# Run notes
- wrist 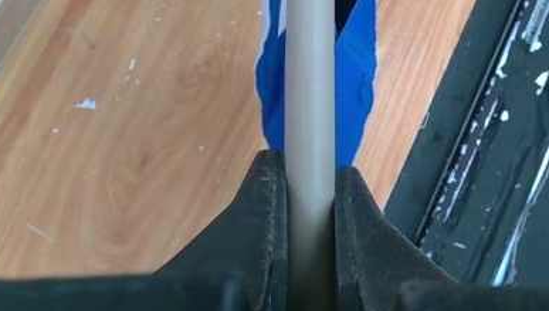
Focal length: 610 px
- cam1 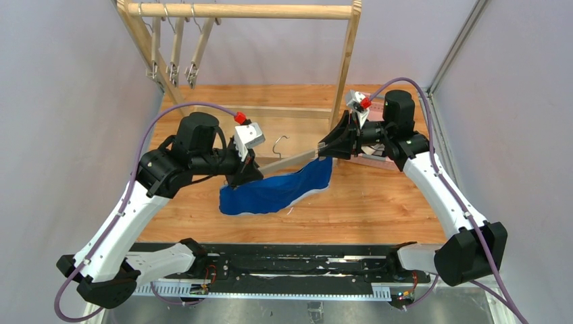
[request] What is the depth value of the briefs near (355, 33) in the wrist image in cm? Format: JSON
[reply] {"result_cm": 17.0}
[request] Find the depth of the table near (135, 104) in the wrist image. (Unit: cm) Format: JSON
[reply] {"result_cm": 44.5}
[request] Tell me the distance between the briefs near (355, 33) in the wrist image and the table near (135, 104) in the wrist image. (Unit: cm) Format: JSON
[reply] {"result_cm": 30.1}
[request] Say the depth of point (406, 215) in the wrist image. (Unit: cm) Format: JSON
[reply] {"result_cm": 45.5}
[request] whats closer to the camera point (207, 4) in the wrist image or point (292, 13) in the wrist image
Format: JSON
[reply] {"result": "point (292, 13) in the wrist image"}
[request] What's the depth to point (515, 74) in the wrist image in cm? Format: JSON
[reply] {"result_cm": 46.1}
